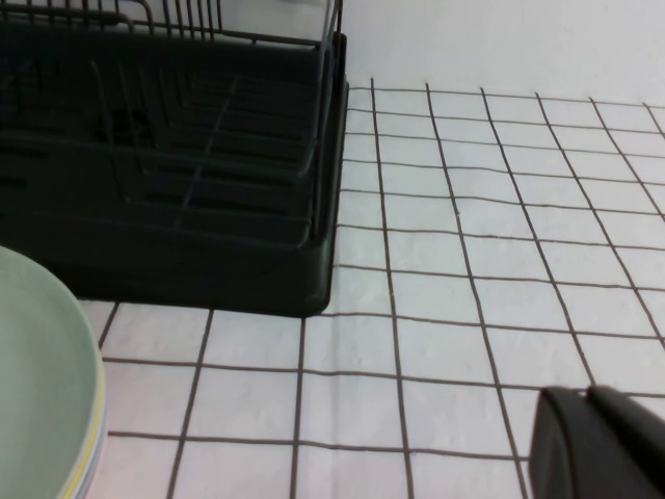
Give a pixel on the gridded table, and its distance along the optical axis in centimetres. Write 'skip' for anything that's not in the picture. [467, 270], 40.9 cm
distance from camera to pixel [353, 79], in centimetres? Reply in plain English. Approximately 61.5 cm.
